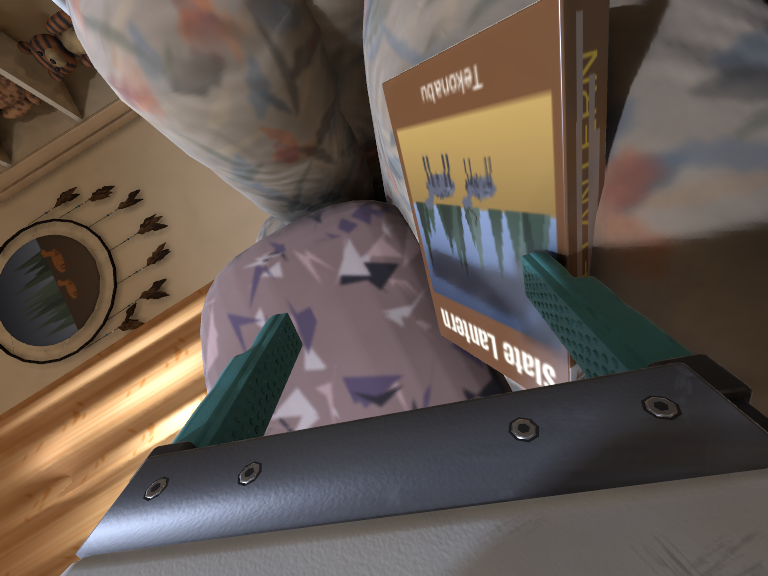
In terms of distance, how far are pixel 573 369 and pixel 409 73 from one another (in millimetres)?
165

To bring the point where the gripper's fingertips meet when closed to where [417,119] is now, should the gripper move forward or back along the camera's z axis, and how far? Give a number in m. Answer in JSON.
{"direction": "forward", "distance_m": 0.019}

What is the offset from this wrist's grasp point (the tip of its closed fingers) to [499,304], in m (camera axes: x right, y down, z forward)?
(0.055, 0.002, 0.028)

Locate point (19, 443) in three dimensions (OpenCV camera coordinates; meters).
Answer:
(-1.512, 0.645, 1.360)

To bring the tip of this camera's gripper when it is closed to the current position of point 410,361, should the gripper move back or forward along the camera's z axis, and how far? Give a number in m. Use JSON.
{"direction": "forward", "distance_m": 0.162}

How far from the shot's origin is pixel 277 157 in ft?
1.02

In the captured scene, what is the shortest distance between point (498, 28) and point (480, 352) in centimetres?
17.3

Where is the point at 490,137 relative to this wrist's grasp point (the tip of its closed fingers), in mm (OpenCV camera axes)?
(36, -70, -15)

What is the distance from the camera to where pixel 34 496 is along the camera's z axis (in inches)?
52.63

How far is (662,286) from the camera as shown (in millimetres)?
124

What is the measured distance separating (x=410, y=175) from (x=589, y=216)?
0.10 metres

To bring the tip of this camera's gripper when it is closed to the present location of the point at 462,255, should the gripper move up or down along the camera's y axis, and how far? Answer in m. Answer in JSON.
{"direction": "up", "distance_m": 0.026}

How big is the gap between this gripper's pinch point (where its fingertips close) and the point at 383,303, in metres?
0.18

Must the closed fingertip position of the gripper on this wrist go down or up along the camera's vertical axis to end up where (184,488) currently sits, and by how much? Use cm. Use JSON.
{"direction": "down", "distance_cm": 3.1}

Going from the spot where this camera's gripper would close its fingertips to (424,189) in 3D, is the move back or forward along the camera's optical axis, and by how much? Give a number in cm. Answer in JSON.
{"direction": "forward", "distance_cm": 4.1}

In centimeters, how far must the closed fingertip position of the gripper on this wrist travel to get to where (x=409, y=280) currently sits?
18.7

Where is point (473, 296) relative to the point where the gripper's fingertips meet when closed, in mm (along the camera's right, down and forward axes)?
(45, -2, 46)

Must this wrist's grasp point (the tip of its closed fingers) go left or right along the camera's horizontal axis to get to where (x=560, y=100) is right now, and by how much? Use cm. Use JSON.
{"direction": "right", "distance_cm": 4.9}

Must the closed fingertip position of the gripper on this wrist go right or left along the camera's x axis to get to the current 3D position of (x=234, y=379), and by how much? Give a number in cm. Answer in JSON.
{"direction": "left", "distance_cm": 6.2}

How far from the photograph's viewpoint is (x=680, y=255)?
119 mm
